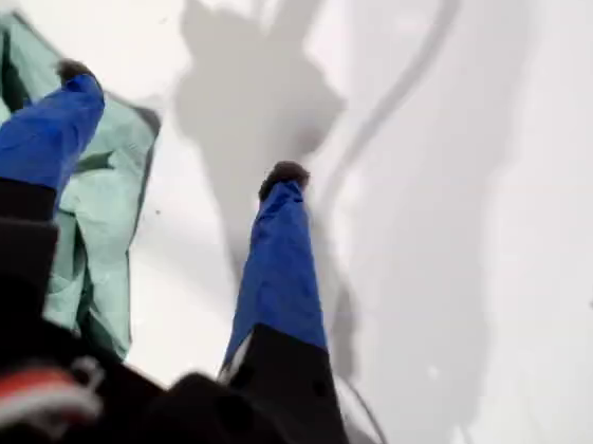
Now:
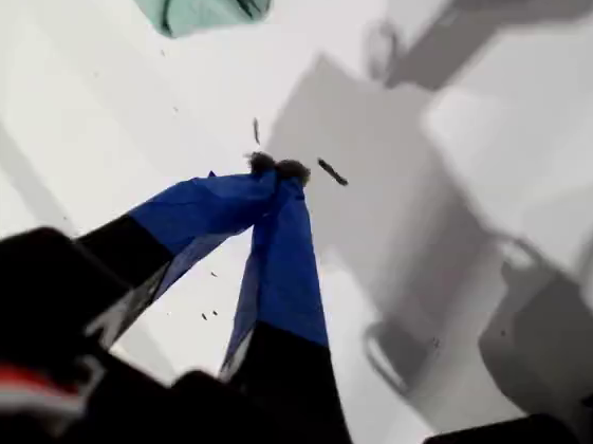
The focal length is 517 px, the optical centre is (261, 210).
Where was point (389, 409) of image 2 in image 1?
out of view
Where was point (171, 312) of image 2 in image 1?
out of view
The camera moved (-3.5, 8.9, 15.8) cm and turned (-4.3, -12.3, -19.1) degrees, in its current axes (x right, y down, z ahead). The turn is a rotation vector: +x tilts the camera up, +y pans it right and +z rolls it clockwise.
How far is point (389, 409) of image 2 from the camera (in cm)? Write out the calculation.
Match in image 1: out of view, so can't triangulate
Depth by eye ~ 22.2 cm
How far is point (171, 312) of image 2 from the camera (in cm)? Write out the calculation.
Match in image 1: out of view, so can't triangulate
Depth by eye ~ 28.5 cm
